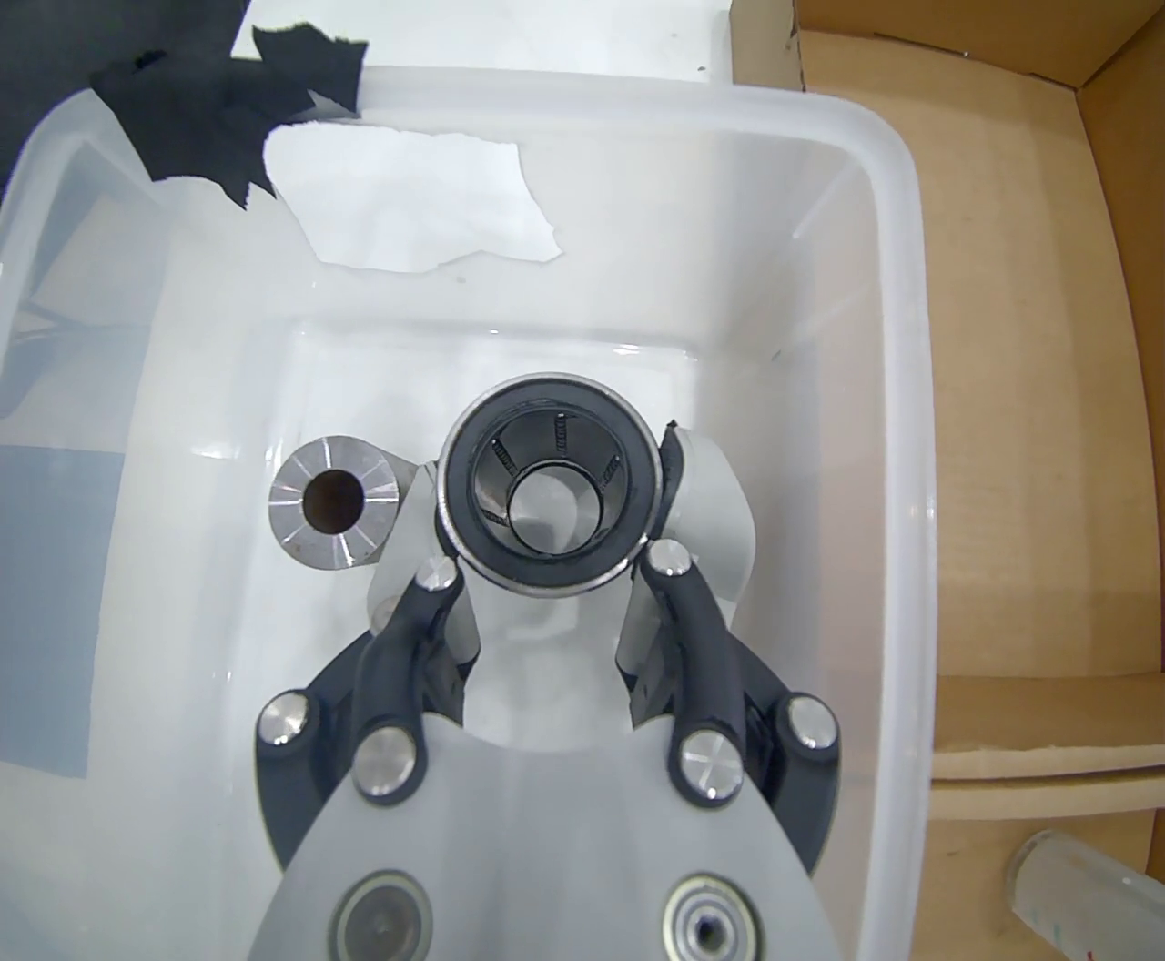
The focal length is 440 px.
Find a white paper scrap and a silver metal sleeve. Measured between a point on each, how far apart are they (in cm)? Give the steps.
White paper scrap: at (410, 206), depth ≈ 11.7 cm
Silver metal sleeve: at (332, 511), depth ≈ 12.4 cm
Offset across the image ≈ 8.8 cm
Depth offset = 12.4 - 11.7 = 0.7 cm
Distance = sqrt(offset across the image^2 + depth offset^2) = sqrt(8.8^2 + 0.7^2) = 8.8 cm
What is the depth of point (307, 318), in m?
0.180
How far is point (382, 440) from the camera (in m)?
0.176
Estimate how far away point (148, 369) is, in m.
0.128
